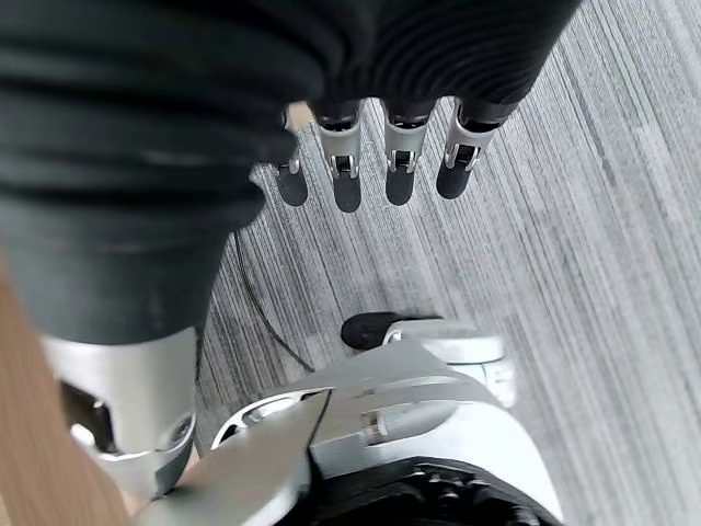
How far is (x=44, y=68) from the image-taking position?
0.040 meters

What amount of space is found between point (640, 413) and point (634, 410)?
0.41 inches

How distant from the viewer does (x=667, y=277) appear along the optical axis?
558 mm

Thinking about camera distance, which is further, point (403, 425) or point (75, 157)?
point (403, 425)

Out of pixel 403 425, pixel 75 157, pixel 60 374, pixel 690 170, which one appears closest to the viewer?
pixel 75 157

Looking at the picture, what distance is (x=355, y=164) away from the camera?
6.56 inches

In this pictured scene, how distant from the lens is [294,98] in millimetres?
62

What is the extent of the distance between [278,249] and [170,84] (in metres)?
0.581

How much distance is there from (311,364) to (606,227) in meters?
0.540

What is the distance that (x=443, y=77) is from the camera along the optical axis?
7.2 cm

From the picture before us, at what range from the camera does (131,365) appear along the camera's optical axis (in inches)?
2.63

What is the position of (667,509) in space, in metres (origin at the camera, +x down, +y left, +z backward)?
(0.379, -0.552, -0.560)

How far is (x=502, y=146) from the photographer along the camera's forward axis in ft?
1.893

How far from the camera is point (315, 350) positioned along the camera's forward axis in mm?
617

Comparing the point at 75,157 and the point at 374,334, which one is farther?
the point at 374,334

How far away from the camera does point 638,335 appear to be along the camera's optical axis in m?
0.564

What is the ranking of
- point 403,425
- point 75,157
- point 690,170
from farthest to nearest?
point 690,170 > point 403,425 > point 75,157

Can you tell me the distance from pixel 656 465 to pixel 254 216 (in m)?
0.799

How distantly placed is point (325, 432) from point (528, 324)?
1.888 feet

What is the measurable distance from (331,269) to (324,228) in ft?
0.239

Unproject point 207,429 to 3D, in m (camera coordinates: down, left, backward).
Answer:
(0.274, 0.232, -0.639)

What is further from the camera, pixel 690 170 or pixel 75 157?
pixel 690 170

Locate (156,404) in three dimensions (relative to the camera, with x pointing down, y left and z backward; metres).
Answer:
(0.027, 0.038, -0.074)
